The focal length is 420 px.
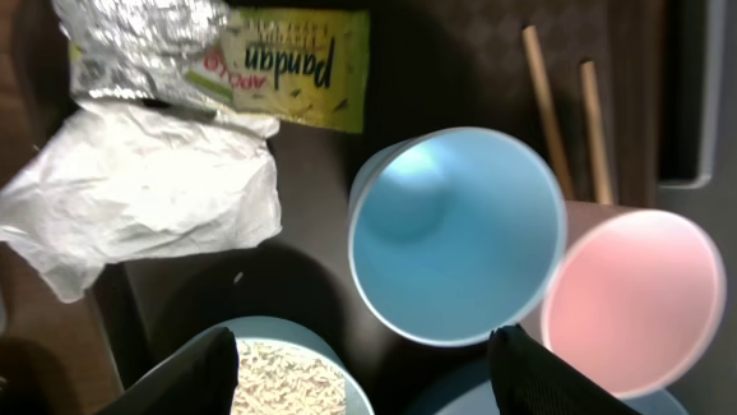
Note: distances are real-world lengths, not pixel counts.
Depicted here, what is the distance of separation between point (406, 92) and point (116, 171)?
0.458ft

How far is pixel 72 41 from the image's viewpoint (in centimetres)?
16.7

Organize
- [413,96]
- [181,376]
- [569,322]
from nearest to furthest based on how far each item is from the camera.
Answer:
[181,376] < [569,322] < [413,96]

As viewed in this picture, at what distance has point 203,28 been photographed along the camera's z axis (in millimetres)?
177

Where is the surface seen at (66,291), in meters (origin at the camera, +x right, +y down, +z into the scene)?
(-0.128, 0.036, 0.174)

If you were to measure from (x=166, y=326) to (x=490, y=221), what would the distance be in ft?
0.561

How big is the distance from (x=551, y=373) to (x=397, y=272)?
115 millimetres

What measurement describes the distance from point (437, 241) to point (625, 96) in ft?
0.443

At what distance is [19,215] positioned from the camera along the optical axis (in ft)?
0.550

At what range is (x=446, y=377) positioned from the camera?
9.33 inches

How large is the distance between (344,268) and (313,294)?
22 mm

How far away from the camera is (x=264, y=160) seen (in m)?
0.196

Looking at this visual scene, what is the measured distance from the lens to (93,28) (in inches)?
6.48

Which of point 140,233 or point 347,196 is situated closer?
point 140,233

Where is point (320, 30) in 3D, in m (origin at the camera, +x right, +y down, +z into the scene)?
(-0.023, -0.084, 0.194)

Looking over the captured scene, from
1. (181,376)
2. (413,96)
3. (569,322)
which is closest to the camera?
(181,376)

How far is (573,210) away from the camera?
0.176 m

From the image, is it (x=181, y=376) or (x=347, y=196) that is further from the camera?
(x=347, y=196)

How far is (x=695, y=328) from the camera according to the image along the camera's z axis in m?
0.168

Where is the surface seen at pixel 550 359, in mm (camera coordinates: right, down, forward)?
(33, 28, 75)

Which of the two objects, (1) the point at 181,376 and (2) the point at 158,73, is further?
(2) the point at 158,73

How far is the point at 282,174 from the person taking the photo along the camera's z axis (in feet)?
0.689

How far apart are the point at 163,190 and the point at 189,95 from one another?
0.045m
